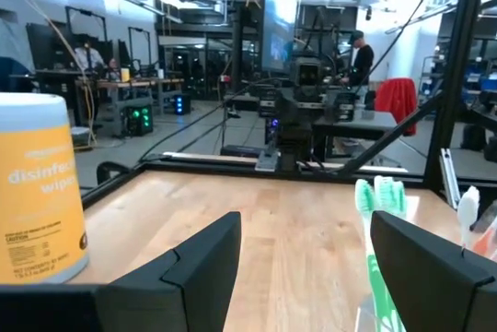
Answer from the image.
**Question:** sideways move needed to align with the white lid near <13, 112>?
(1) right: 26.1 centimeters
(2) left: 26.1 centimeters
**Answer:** 2

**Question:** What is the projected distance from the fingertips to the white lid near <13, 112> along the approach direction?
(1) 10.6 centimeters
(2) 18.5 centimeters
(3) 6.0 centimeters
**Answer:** 2

